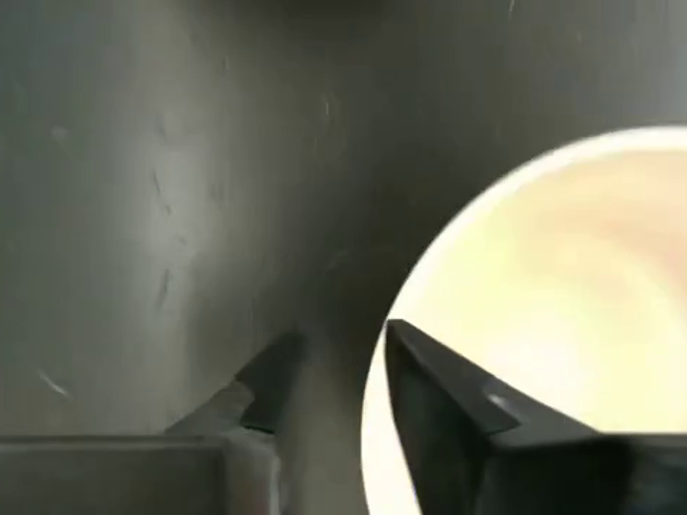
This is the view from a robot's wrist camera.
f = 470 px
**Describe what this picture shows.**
A close-up, slightly blurry view of black gripper fingers at the rim of a round white or cream dish, which sits on a dark, scuffed surface.

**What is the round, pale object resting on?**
A dark, scratched surface

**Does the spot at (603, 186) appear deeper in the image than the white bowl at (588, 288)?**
no

